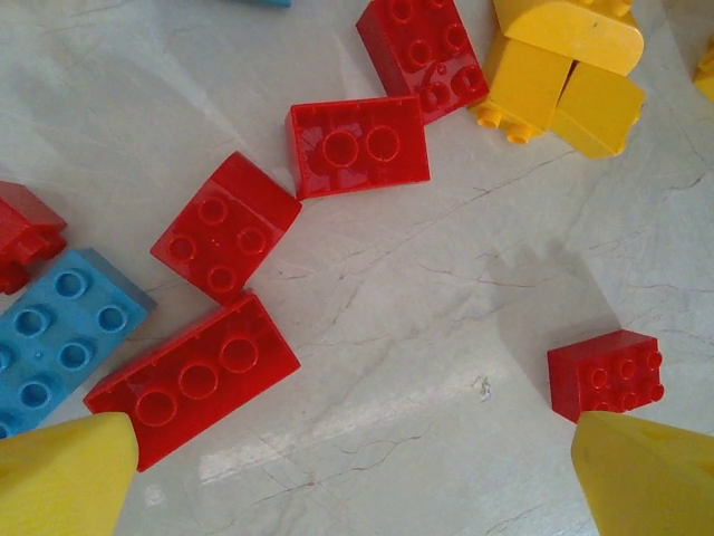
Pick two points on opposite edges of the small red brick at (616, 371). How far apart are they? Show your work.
Physical span ≈ 5.0 cm
Endpoints: (551, 384), (661, 363)
Apparent span = √((661 − 551)² + (384 − 363)²) = 112 px
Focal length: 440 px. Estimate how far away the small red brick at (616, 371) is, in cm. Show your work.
Distance from the camera = focal length × physical span ÷ apparent span = 440 × 5.0 ÷ 112 = 19.6 cm
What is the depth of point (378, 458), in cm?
19.3
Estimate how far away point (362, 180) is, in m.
0.16
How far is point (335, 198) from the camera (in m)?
0.18
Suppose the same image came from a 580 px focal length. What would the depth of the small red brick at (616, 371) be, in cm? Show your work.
Distance from the camera = focal length × physical span ÷ apparent span = 580 × 5.0 ÷ 112 = 25.9 cm
